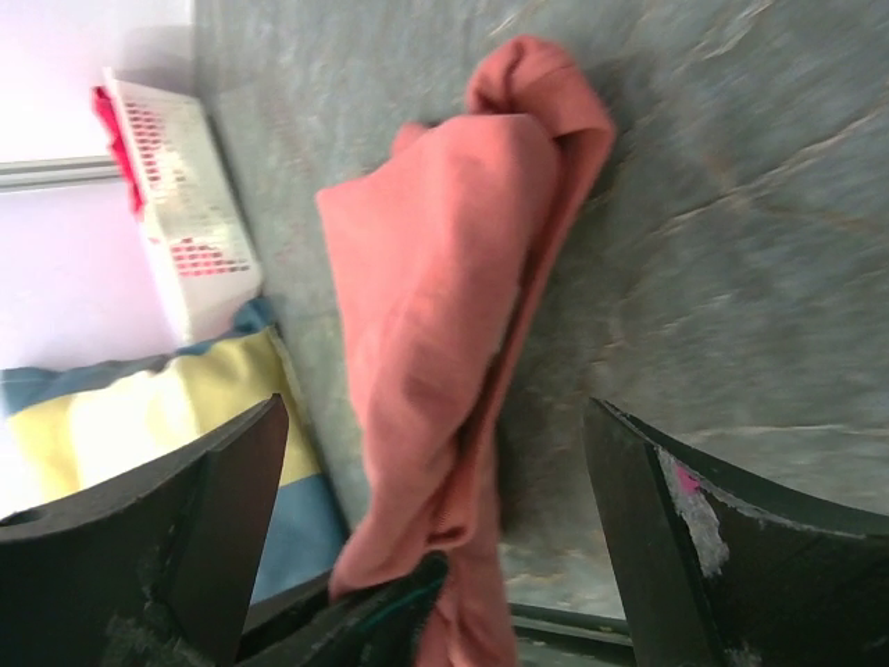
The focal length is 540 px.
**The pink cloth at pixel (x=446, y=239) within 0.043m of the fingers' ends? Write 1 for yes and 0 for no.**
0

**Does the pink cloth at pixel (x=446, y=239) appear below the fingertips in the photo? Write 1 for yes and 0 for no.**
0

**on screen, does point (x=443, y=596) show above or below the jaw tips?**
below

